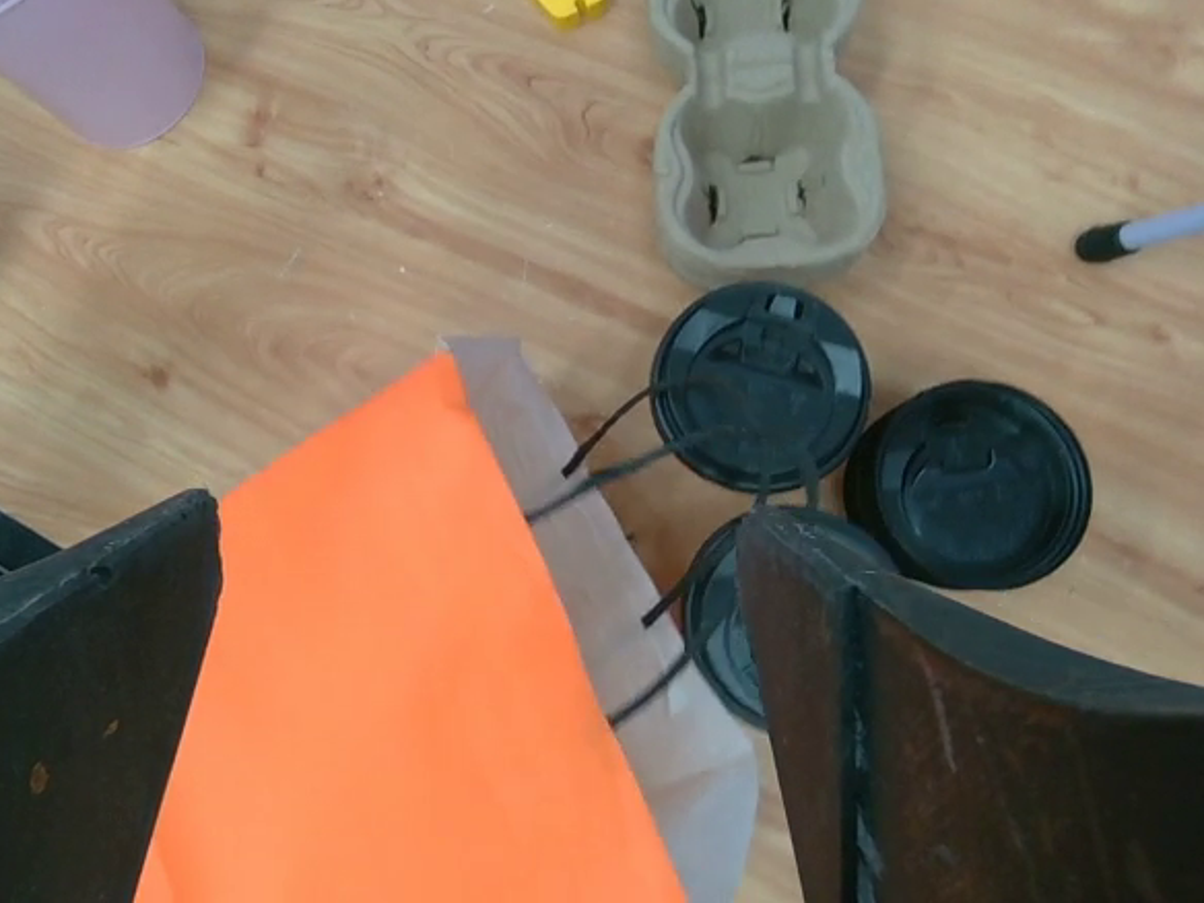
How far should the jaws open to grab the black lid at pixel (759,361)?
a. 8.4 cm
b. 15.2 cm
a. 8.4 cm
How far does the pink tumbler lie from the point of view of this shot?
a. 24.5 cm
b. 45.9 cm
b. 45.9 cm
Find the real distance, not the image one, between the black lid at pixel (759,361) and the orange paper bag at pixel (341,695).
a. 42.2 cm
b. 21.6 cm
b. 21.6 cm
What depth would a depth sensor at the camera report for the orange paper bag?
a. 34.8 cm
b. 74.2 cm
a. 34.8 cm
